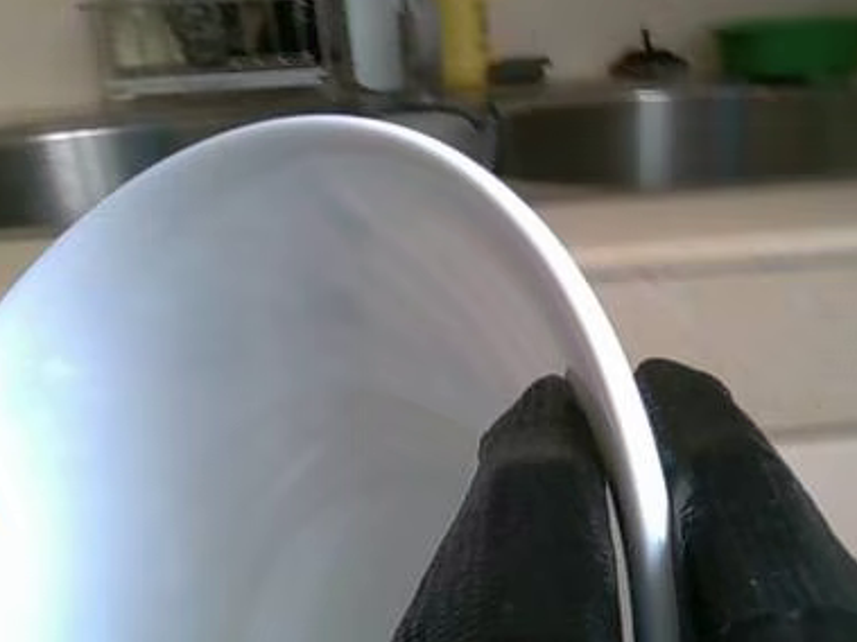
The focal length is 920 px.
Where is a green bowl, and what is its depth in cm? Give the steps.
Location: (794, 48)
Endpoints: (791, 19), (793, 80)
Size in pixels = sqrt((793 - 791)^2 + (80 - 19)^2) = 61 px
Physical size ≈ 5.0 cm
Depth = focal length * physical size / size in pixels = 920 * 5.0 / 61 = 75.4 cm
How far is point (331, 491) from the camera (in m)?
0.15
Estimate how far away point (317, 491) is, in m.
0.15
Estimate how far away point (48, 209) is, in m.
0.73
